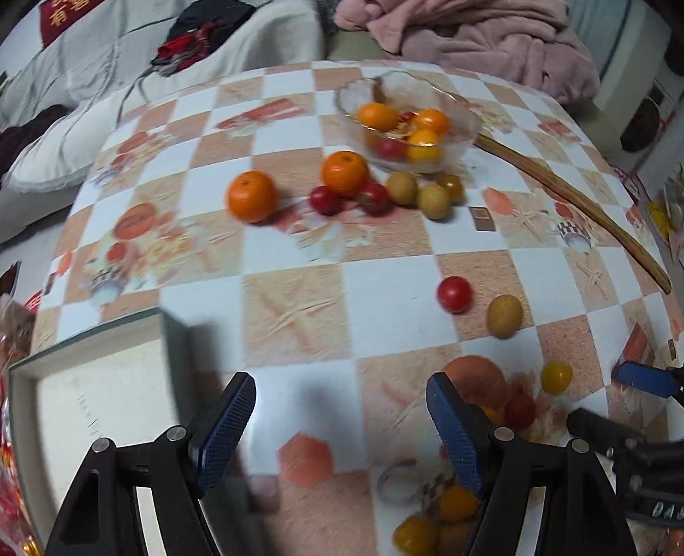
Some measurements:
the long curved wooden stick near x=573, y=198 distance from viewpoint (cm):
22.4
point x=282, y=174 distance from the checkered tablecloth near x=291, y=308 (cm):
12.4
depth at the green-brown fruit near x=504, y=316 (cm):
15.3
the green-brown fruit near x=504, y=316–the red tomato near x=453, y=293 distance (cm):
3.7
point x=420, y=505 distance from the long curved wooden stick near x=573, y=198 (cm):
31.8
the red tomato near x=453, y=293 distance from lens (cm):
16.0
